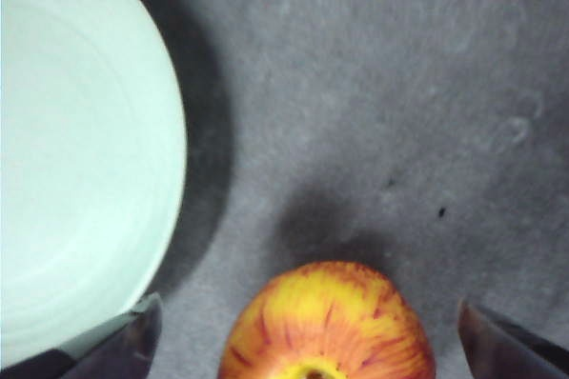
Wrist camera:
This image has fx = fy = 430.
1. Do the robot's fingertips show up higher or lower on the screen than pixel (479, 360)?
higher
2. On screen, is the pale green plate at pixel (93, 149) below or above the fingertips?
above
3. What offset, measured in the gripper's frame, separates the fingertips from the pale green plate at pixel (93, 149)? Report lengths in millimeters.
94 to the left, 36 up and 71 forward
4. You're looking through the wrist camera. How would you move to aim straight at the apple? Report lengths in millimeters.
5 to the right and 2 down
